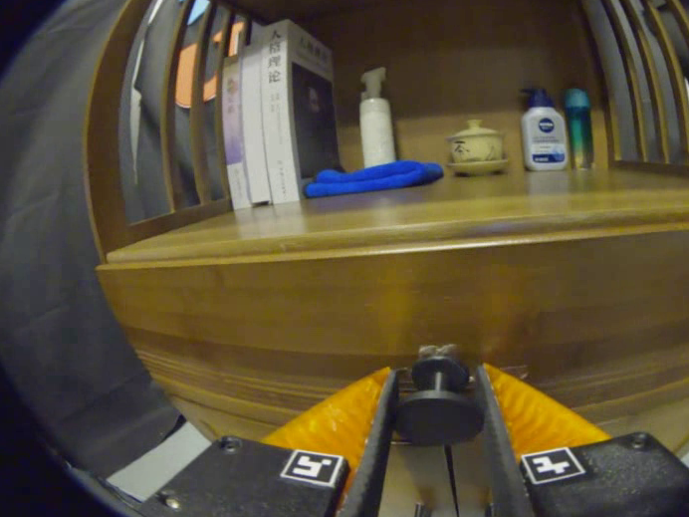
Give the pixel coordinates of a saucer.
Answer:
[478, 167]

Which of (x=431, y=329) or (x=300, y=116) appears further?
(x=300, y=116)

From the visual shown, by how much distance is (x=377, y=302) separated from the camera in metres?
0.138

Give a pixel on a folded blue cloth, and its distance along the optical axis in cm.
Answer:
(373, 177), 34.1 cm

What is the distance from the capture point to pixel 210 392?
217 millimetres

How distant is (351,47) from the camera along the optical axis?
16.12 inches

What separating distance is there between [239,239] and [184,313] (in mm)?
77

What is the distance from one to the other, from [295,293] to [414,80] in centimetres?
42.4

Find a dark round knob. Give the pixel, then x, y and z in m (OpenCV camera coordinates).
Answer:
[439, 404], at (0.033, 0.067, 0.111)

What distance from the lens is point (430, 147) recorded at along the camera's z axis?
43.4cm

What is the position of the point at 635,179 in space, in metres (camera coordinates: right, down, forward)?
(0.246, -0.079, 0.183)

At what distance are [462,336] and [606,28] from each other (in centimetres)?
51.3

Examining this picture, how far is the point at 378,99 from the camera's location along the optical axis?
1.284 feet

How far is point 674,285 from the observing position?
0.088 metres

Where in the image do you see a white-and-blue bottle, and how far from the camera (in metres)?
[545,132], 0.335 metres

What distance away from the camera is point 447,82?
0.387m

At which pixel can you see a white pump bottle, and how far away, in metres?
[376, 126], 0.404 metres

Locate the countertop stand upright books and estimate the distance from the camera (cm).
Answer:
(279, 116), 33.1 cm

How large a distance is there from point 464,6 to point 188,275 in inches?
21.53

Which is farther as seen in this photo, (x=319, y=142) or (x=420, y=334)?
(x=319, y=142)

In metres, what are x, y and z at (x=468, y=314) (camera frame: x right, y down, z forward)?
(0.051, 0.028, 0.127)

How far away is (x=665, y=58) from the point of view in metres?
0.126
